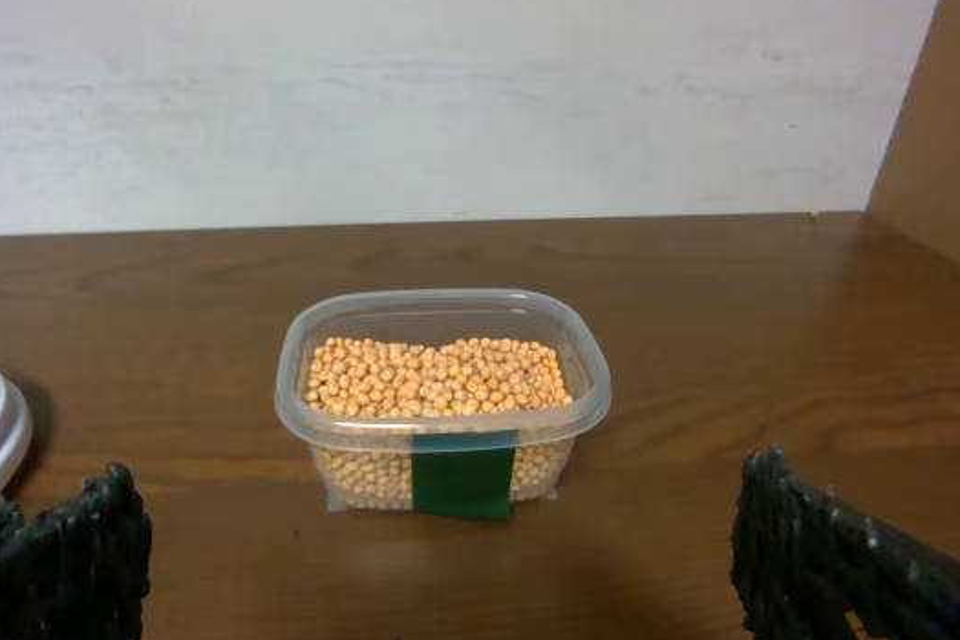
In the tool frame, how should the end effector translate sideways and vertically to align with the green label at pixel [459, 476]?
Right by 1.4 cm, down by 11.1 cm
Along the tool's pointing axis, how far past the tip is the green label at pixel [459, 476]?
Approx. 14.8 cm
